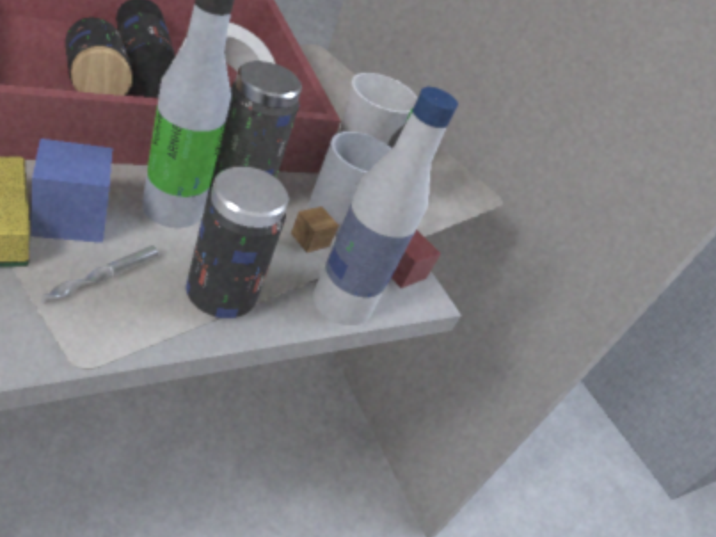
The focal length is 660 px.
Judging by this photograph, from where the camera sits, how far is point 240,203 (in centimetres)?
49.1

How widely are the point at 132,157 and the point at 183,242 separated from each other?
12.2 centimetres

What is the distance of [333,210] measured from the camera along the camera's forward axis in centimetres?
68.4

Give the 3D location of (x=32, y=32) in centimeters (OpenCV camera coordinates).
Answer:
(-39.9, -28.9, 77.7)

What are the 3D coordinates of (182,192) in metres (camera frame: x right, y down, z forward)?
(-0.163, -0.070, 0.599)

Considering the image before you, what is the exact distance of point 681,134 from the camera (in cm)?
79.3

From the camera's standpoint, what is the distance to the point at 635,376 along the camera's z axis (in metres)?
1.646

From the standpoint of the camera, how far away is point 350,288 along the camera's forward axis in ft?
1.921

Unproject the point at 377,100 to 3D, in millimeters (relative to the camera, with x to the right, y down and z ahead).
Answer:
(23, -202, 783)

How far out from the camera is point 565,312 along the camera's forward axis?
3.172ft

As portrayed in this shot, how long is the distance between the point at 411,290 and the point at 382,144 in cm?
15.8

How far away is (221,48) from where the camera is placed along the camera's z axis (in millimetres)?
525

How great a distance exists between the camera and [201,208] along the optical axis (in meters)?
0.635

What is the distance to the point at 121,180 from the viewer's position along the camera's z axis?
0.650 metres

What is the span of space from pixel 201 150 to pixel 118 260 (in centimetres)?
12.0
